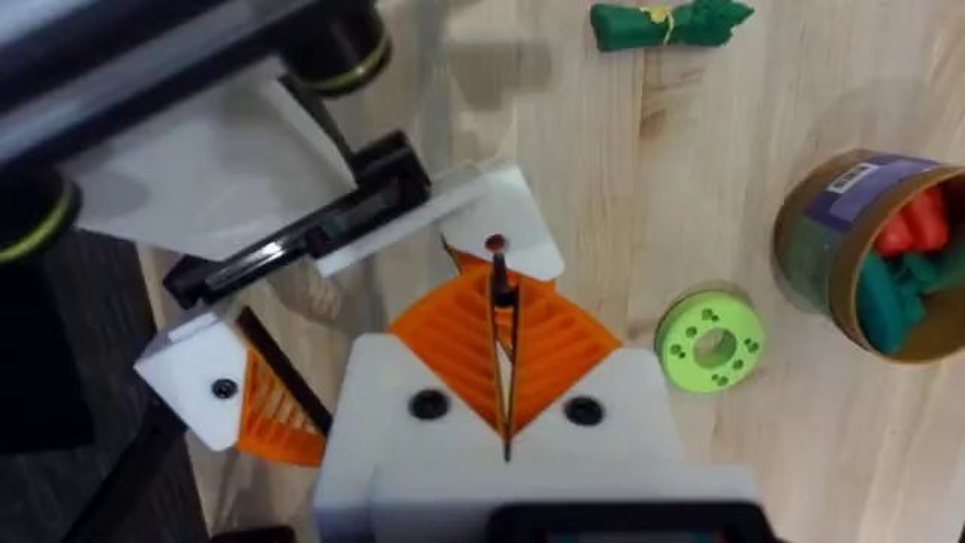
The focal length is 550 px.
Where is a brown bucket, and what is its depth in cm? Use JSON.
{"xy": [822, 240], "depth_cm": 38.7}
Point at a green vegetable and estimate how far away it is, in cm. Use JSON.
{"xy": [662, 23], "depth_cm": 36.0}
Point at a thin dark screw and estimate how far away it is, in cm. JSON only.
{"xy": [501, 279], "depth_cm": 18.6}
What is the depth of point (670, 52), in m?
0.388
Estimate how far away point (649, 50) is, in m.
0.386
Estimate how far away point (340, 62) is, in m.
0.092
